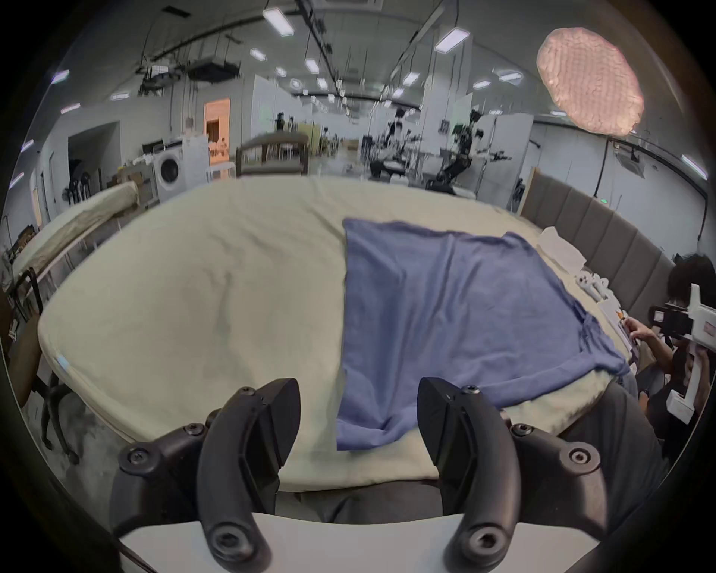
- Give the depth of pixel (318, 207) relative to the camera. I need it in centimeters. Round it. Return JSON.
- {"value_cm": 57}
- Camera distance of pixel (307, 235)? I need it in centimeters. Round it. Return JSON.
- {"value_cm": 42}
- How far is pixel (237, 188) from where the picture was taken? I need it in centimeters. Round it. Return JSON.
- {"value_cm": 73}
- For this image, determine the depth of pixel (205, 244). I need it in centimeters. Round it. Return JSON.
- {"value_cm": 36}
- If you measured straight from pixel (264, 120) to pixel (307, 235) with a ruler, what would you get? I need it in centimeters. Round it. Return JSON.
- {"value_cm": 775}
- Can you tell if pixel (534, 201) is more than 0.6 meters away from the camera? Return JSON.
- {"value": true}
